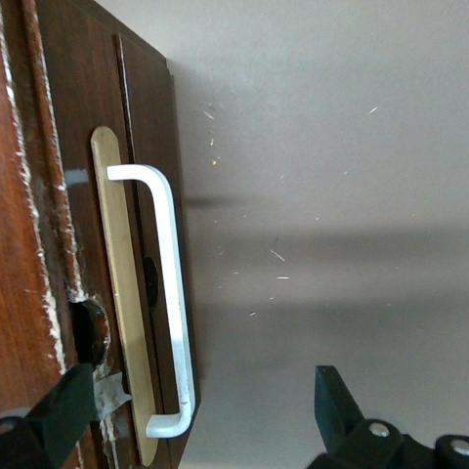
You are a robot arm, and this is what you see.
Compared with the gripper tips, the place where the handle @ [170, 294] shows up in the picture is higher.
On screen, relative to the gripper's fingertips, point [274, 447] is lower.
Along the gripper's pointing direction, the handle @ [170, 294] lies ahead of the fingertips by 4.3cm.
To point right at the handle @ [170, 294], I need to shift 1.9cm to the left and 2.8cm up.
